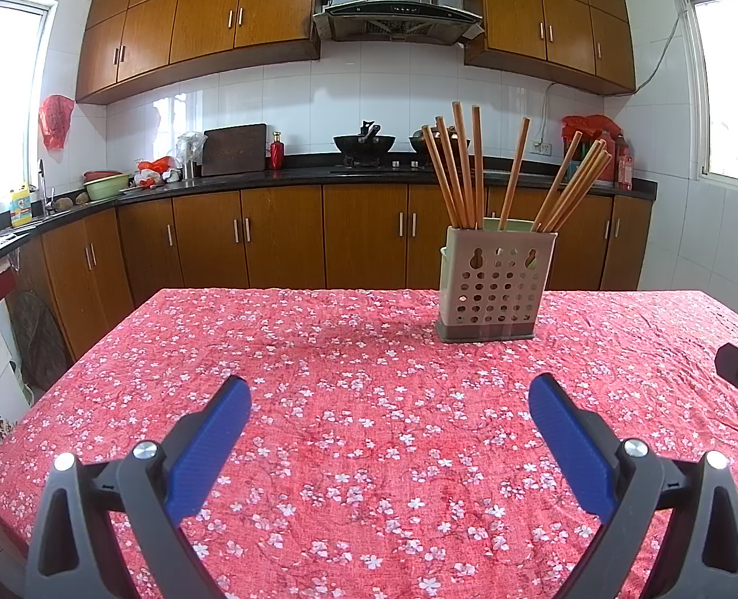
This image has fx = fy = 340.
### Tell me how far into the scene the spot at (665, 253) sits, measured from the camera.
a: 141.8 centimetres
b: 70.9 centimetres
a

### From where the camera sits, does the spot at (321, 498) lie nearer than the spot at (264, 167)?
a: Yes
b: No
a

### Depth reading at the spot at (560, 128)?
a: 181.4 centimetres
b: 397.8 centimetres
a

### Could you estimate how far the spot at (512, 422) is from the camera?
a: 59.8 centimetres
b: 27.3 centimetres
b

### At what distance from the camera does the spot at (501, 487) appear?
a: 21.0 centimetres
b: 34.9 centimetres
a

### Report the point-to-point distance between the spot at (321, 498) and the spot at (512, 422).
a: 9.4 centimetres
b: 17.8 centimetres
c: 33.8 centimetres
d: 64.0 centimetres
b

### The spot at (665, 253) from the spot at (560, 128), distance?
a: 109.3 centimetres
b: 67.8 centimetres
c: 42.1 centimetres
d: 176.1 centimetres
a

